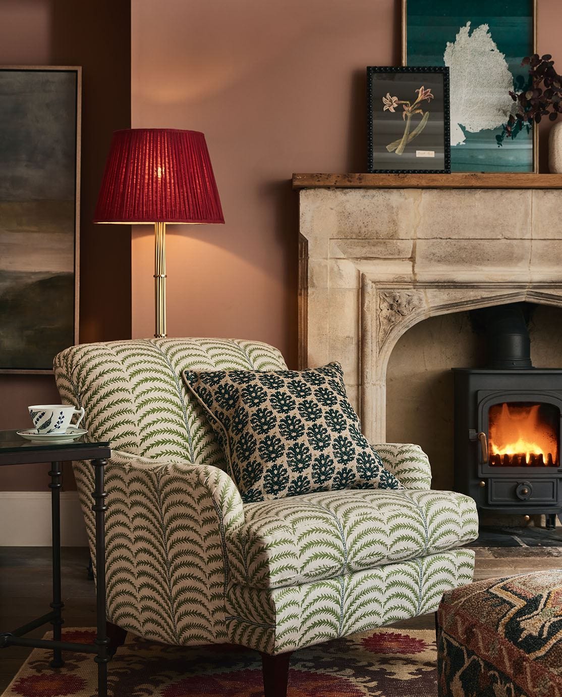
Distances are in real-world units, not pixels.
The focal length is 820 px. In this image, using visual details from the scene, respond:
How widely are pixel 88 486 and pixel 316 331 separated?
4.54 ft

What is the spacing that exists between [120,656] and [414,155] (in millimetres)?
2240

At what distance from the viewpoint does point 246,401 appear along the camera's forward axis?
7.62 ft

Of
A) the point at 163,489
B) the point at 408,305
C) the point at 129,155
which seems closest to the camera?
the point at 163,489

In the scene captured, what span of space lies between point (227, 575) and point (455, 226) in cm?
198

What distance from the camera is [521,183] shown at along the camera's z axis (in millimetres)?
3342

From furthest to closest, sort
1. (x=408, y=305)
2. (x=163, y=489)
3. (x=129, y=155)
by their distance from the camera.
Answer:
(x=408, y=305) > (x=129, y=155) > (x=163, y=489)

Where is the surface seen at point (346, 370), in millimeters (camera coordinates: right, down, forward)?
(274, 93, 3400)

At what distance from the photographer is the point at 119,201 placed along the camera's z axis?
2.88 meters

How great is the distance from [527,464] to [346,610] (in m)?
1.83

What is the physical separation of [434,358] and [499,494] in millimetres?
713

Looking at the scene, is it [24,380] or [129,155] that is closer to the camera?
[129,155]

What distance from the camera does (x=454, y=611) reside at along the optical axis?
4.76 feet

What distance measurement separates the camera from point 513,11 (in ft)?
11.3

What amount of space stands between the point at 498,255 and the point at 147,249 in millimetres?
1458

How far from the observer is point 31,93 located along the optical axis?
3.53 meters

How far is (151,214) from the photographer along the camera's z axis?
2.87 m

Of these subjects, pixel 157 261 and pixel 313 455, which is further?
pixel 157 261

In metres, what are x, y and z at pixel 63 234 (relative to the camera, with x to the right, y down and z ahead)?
(-0.95, -0.49, 3.56)

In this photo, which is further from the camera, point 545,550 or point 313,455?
point 545,550

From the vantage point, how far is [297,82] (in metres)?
3.42

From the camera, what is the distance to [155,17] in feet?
11.1

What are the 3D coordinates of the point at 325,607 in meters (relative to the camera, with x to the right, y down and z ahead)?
(0.11, 0.62, 1.95)
